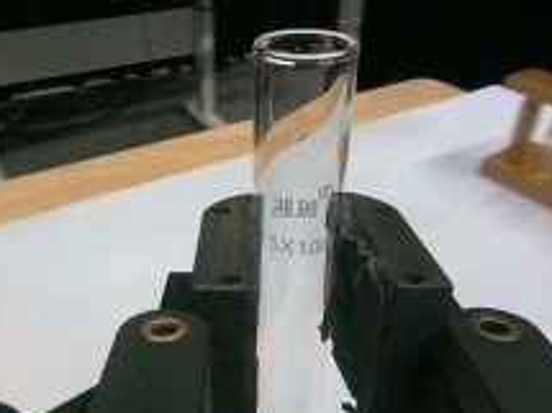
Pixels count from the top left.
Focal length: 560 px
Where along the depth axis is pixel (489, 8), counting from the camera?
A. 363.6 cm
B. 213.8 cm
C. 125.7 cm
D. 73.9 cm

C

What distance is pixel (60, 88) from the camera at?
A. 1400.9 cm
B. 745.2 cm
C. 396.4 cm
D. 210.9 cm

D

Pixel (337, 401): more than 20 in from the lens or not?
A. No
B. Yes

A

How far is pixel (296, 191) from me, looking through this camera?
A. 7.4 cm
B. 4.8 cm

A

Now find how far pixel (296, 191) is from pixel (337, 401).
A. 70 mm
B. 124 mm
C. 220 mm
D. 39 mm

C

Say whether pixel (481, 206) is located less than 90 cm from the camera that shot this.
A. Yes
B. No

A

